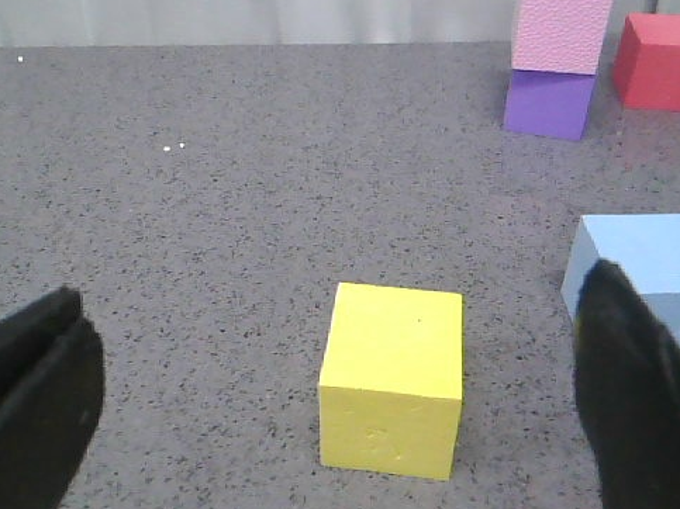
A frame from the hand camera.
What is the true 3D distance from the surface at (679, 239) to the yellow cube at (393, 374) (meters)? Just about 0.176 meters.
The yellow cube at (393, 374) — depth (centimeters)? Close to 29.6 centimeters.
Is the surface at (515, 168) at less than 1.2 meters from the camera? Yes
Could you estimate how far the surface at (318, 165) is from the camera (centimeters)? Its depth is about 51.4 centimeters.
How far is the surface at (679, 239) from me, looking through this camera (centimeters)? The surface at (679, 239) sits about 35.8 centimeters away.
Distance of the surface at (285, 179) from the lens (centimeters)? I'd say 50.3 centimeters.
